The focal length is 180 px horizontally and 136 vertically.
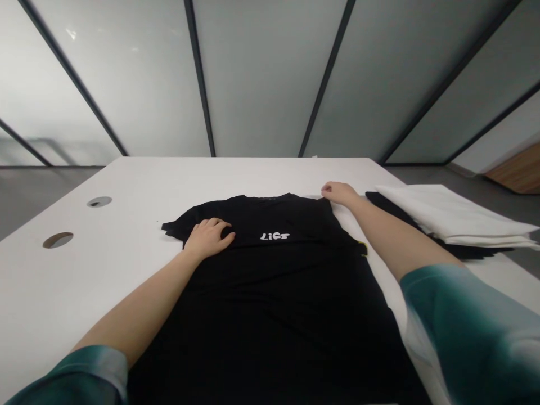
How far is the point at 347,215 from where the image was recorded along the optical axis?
530mm

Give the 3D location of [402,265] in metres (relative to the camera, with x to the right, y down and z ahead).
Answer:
(0.204, 0.132, 0.309)

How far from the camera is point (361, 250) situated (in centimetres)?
44.4

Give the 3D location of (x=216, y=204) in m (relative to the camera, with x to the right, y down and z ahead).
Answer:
(-0.170, 0.008, 0.531)

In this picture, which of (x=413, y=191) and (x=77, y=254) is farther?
(x=413, y=191)

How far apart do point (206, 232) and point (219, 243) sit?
0.045 meters

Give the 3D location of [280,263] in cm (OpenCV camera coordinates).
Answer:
(1.8, 17.5, 38.2)

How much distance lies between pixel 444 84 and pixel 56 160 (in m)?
4.166

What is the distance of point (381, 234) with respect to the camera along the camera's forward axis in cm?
36.2

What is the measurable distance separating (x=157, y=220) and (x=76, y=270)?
217 mm

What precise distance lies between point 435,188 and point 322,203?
31.6cm

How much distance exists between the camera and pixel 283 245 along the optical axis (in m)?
0.430

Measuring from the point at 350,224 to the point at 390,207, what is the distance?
0.516ft

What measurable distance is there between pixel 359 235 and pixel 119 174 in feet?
2.893

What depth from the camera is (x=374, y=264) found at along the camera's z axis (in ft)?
1.377

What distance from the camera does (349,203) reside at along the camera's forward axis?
1.568 ft

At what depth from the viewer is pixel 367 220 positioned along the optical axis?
15.90 inches

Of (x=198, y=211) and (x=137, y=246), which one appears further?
(x=198, y=211)

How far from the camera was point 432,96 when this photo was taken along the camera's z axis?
1.737m

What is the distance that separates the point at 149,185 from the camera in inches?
22.64
